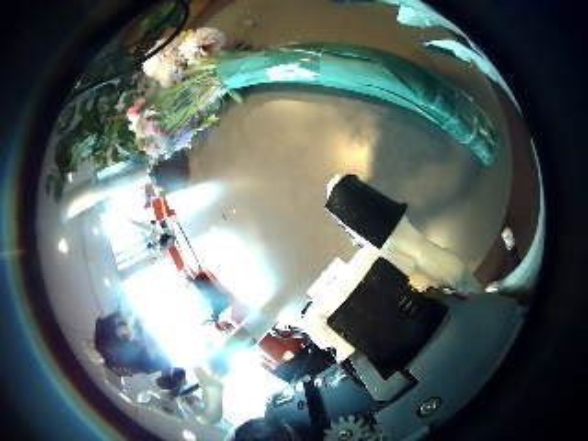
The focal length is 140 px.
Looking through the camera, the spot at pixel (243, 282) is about 32.3 centimeters away.
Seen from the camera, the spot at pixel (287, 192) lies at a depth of 16.4 centimeters.
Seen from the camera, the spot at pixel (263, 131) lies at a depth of 15.2 centimeters.
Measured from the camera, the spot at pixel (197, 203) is 32.1 centimeters away.
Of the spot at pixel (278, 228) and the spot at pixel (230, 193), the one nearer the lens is the spot at pixel (278, 228).
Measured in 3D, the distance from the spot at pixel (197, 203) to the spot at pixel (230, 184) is 17.6 centimeters.
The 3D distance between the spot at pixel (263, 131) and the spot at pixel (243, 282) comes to 33.1 centimeters.
